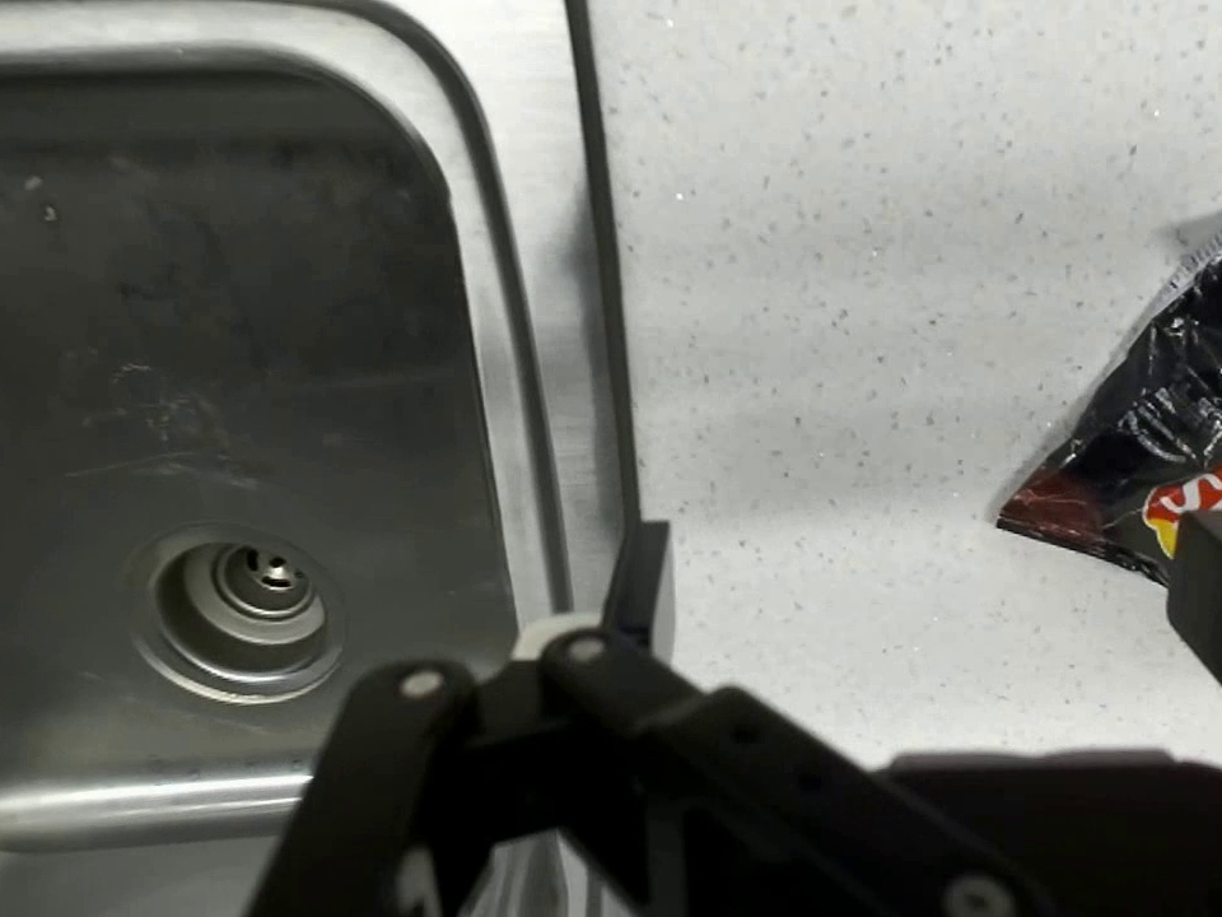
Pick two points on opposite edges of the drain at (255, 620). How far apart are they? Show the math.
True size ≈ 9.0 cm
Edge pixels: (155, 620), (327, 620)
Size in pixels = 327 - 155 = 172 px
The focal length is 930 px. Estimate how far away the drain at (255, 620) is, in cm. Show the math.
Distance = focal length × true size / size in pixels = 930 × 9.0 / 172 = 48.7 cm
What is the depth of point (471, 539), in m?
0.49
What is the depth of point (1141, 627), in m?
0.39
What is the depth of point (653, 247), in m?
0.30
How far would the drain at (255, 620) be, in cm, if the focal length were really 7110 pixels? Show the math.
Distance = focal length × true size / size in pixels = 7110 × 9.0 / 172 = 372.0 cm
